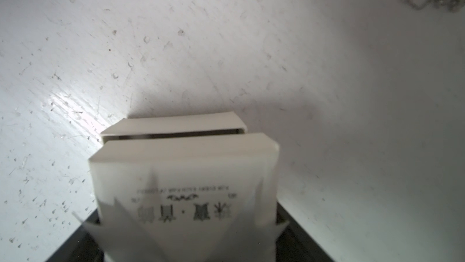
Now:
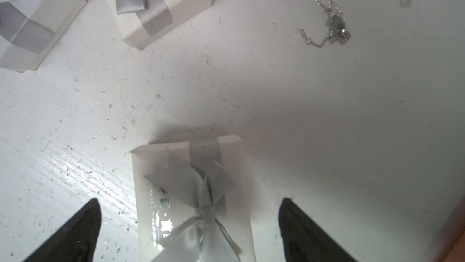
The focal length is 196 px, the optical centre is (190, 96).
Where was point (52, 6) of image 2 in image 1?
out of view
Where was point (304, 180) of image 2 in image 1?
[341, 175]
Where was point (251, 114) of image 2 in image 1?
[298, 83]
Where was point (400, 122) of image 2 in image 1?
out of view
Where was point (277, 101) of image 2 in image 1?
[338, 72]
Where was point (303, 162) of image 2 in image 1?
[346, 155]
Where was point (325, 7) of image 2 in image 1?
out of view
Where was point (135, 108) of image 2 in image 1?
[147, 42]
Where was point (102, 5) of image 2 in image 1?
out of view
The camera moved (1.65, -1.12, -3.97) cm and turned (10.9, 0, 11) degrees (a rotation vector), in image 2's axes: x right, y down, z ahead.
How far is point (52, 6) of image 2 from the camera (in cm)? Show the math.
In image 1: out of view, so can't triangulate
Depth by eye ≈ 14.0 cm
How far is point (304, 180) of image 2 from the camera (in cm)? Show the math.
In image 1: (341, 175)
Lens distortion: small, but non-square pixels can throw off triangulation
Depth by eye ≈ 15.8 cm
